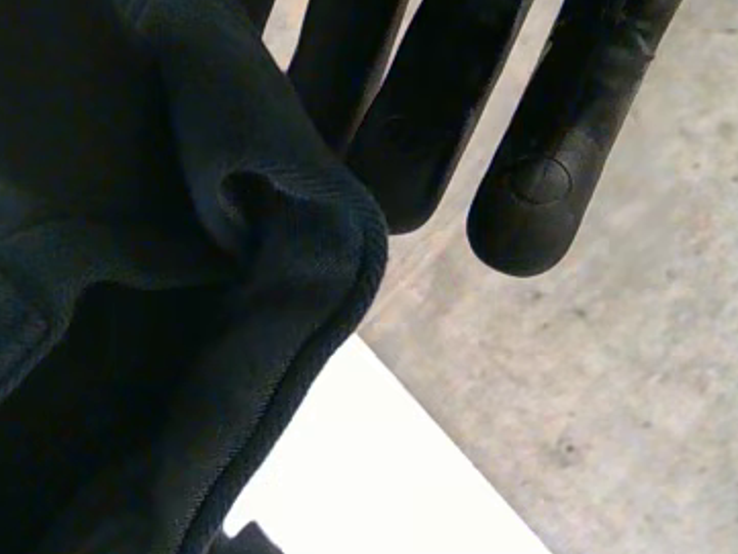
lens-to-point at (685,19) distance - 68 centimetres
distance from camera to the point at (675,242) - 69 centimetres
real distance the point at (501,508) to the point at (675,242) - 27 centimetres
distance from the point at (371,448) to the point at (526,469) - 17 centimetres
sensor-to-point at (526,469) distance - 75 centimetres
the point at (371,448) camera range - 66 centimetres
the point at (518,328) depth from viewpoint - 74 centimetres
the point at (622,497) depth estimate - 71 centimetres
